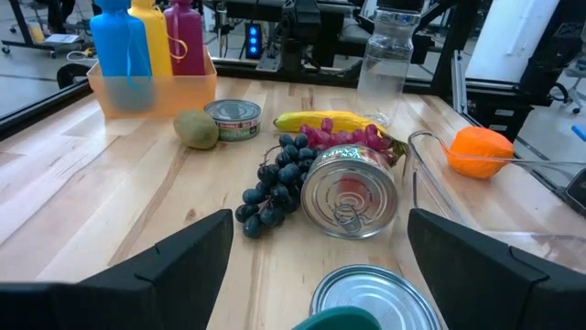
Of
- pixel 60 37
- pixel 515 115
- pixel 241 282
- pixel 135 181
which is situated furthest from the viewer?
pixel 60 37

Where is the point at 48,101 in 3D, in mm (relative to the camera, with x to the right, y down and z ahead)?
(-387, -104, 459)

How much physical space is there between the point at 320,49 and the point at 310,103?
52.3 cm

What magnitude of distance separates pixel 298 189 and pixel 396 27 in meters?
0.312

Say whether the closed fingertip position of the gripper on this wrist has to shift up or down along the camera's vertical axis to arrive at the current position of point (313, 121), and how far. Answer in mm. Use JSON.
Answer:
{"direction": "up", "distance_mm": 91}

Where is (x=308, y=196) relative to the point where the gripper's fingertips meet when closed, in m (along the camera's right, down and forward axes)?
(0.001, 0.007, 0.159)

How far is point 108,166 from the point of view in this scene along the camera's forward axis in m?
0.351

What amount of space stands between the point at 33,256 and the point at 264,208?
0.190 meters

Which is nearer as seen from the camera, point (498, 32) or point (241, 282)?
point (241, 282)

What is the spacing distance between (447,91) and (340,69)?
0.269m

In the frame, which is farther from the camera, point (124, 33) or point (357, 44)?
point (357, 44)

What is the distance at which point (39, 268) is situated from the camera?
0.228m

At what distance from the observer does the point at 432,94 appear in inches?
28.61

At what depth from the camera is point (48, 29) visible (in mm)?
3572

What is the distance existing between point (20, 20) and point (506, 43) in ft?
16.970

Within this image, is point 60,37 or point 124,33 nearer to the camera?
point 124,33

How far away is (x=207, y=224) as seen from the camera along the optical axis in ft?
0.297

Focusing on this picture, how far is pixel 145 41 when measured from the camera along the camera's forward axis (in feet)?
1.445

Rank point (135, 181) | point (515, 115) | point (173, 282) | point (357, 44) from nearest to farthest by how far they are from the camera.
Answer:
point (173, 282)
point (135, 181)
point (515, 115)
point (357, 44)

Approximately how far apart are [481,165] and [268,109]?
0.348 m

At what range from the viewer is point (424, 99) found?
0.688 metres

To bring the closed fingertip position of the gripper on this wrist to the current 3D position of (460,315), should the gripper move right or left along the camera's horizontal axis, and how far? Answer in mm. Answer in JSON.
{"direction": "right", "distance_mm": 35}

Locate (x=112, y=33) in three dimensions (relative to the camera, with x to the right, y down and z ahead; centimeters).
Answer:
(-25.7, -18.8, 41.1)

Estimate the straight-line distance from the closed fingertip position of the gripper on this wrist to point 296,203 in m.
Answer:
0.186

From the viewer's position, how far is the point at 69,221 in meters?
0.272

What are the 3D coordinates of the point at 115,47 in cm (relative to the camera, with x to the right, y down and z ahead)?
(-25.6, -17.2, 41.9)

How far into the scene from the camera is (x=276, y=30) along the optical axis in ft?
2.152
